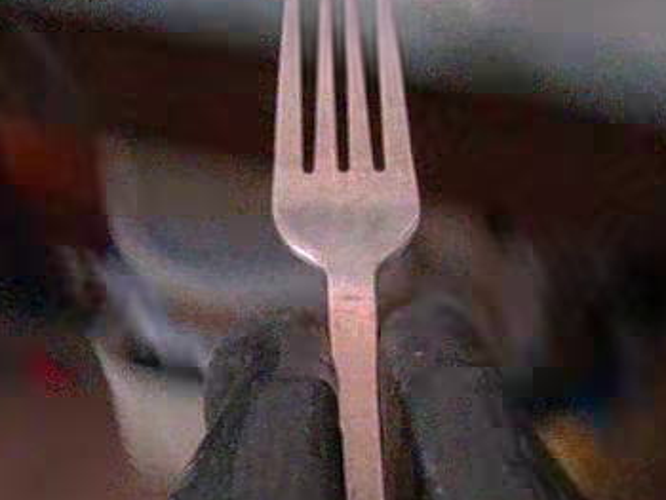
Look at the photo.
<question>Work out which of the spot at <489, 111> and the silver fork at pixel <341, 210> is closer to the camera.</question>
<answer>silver fork at pixel <341, 210></answer>
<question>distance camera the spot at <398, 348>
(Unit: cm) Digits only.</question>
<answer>8.5</answer>
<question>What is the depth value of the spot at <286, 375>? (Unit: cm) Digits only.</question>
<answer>7.7</answer>
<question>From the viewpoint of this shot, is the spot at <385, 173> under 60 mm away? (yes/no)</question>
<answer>no</answer>
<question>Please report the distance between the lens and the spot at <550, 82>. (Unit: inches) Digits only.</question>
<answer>10.1</answer>
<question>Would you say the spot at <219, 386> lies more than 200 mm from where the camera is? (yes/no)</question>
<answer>no</answer>
